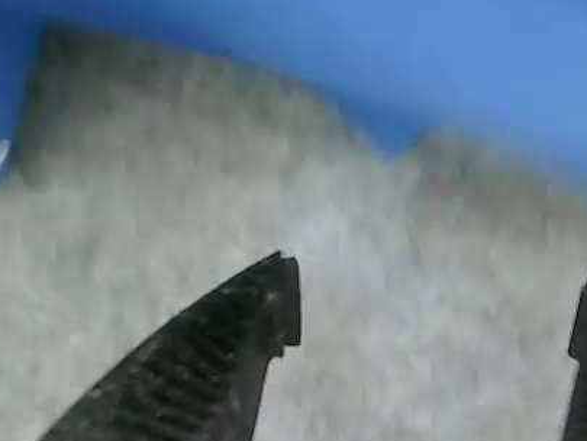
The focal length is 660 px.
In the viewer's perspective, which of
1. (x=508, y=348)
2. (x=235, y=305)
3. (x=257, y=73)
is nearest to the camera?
(x=235, y=305)

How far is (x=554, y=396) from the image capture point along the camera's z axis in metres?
0.182

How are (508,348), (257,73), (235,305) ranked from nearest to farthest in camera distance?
(235,305) → (257,73) → (508,348)

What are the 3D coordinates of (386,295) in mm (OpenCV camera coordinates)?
(25, 20, 174)

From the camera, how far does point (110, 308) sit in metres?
0.181

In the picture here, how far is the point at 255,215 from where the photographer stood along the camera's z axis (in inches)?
6.59

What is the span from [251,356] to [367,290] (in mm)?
68

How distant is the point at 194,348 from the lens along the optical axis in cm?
10.6

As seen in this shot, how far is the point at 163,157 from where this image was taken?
0.535 ft

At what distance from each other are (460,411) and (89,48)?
0.448 feet

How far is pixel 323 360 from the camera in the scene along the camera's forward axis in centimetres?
18.3

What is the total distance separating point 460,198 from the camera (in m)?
0.161

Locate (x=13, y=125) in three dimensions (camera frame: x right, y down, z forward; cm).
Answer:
(-6.5, -2.2, 15.9)

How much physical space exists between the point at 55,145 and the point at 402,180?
8.5 centimetres

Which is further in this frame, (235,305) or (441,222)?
(441,222)

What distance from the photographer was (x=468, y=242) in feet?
0.545

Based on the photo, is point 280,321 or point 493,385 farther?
point 493,385

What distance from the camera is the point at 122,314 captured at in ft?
0.595

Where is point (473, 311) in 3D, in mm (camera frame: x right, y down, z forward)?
(48, 24, 174)

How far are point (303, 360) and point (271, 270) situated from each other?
0.061 m

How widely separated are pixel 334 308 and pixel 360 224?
2.5cm

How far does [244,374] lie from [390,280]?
0.074m

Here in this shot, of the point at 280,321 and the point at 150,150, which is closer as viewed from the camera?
the point at 280,321
